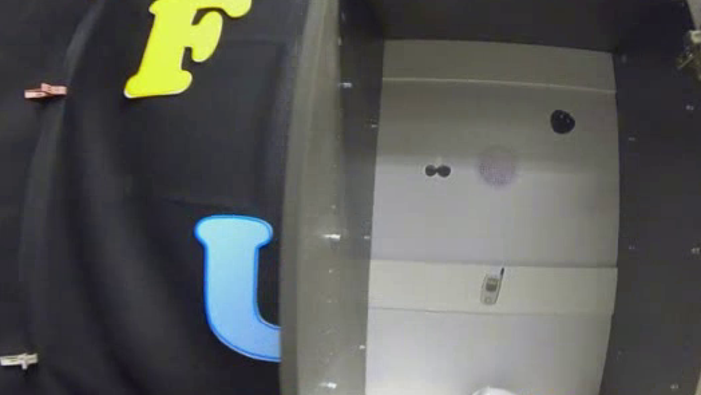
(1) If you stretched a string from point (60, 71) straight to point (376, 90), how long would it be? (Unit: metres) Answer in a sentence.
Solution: Between point (60, 71) and point (376, 90), the distance is 0.894 metres.
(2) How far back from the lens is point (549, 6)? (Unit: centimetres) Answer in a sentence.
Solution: The camera is separated from point (549, 6) by 41.8 centimetres.
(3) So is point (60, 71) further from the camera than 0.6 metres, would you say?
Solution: Yes
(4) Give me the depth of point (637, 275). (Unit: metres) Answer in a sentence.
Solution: Point (637, 275) sits 0.445 metres from the camera.
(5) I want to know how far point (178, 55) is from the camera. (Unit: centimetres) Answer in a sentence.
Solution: Point (178, 55) has a depth from the camera of 87.7 centimetres.
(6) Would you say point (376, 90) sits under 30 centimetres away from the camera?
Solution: No
